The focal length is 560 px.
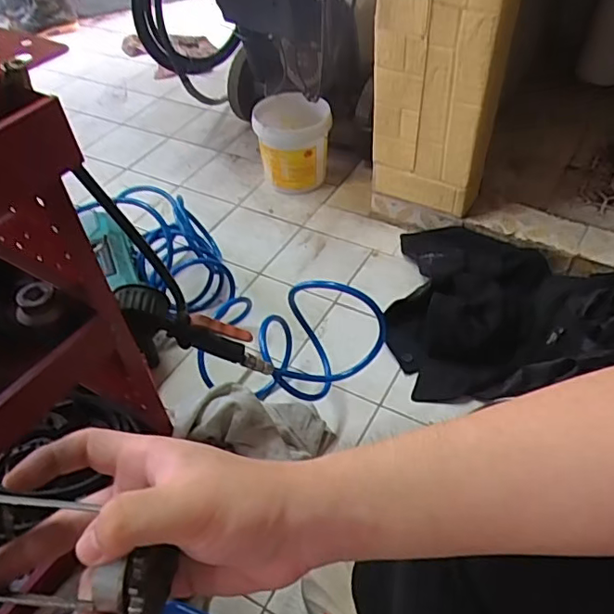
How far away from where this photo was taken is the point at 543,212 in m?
1.366

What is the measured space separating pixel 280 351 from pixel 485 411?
87.0cm

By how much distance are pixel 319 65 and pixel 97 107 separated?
3.282 feet

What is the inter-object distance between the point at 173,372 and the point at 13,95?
0.781 metres

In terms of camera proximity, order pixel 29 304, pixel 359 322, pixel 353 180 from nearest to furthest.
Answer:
pixel 29 304
pixel 359 322
pixel 353 180

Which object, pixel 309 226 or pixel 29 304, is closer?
pixel 29 304

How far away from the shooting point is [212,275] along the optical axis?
1.256 m

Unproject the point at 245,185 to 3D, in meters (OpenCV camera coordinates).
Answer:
(-0.179, -0.354, 1.631)

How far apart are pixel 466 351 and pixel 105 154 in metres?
1.337

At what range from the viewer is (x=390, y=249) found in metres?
1.418

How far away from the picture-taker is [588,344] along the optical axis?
104.7cm

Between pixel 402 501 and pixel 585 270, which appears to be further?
pixel 585 270

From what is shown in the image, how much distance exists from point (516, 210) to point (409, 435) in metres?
1.194

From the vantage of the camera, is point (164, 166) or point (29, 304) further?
point (164, 166)

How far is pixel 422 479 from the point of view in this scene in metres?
0.295

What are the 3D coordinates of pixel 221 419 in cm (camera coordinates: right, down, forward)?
(-14.0, 18.4, 91.8)

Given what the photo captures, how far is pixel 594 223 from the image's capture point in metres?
1.375

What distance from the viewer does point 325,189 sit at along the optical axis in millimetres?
1601

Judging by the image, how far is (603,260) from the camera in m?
1.259

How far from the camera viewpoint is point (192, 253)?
1.196 meters

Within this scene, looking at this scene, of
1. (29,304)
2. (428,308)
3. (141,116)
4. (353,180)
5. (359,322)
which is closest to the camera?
(29,304)

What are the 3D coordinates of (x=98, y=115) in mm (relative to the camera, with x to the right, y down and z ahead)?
(-739, -680, 1996)

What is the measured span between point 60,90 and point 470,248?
5.867 feet
